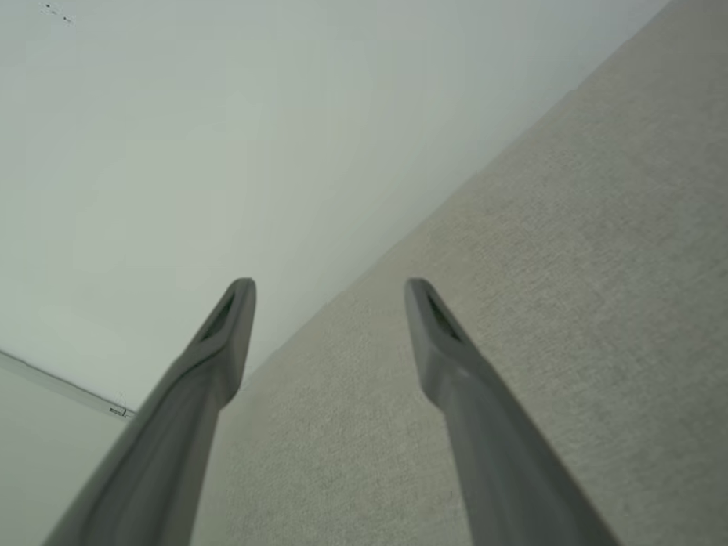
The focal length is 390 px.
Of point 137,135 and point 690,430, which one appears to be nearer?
point 690,430

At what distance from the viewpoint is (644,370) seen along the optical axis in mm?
179

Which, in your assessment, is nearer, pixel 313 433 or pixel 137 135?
pixel 313 433

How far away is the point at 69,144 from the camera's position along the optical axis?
0.529m

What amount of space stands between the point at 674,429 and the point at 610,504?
39 mm

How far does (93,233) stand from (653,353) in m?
0.751

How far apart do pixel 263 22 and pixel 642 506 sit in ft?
1.826

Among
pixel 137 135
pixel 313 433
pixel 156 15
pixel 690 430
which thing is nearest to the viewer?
pixel 690 430

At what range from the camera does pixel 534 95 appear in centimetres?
51.7

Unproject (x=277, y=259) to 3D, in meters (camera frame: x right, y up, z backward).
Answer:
(-0.151, 0.024, -0.656)

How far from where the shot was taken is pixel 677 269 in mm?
192

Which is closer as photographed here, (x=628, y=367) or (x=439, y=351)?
(x=439, y=351)

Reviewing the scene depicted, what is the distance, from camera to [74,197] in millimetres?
579

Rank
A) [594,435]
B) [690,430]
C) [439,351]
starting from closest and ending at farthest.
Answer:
1. [439,351]
2. [690,430]
3. [594,435]

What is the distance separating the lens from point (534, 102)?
52.1 centimetres

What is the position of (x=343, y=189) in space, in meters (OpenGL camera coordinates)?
(-0.032, 0.128, -0.584)

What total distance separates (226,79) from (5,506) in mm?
878

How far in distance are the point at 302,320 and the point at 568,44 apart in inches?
22.85

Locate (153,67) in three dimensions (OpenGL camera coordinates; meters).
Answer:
(-0.282, 0.276, -0.479)

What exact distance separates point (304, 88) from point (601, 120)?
0.354 metres

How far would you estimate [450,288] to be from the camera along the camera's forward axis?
31.2cm

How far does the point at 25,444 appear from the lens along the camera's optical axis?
71.7cm

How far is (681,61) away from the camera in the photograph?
274 millimetres
